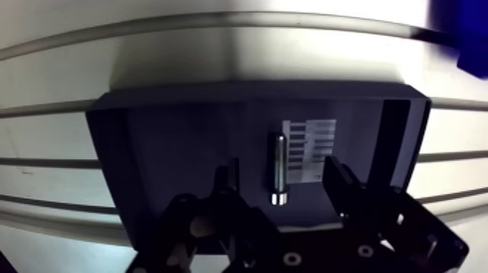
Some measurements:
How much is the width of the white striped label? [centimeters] About 3.1 centimetres across.
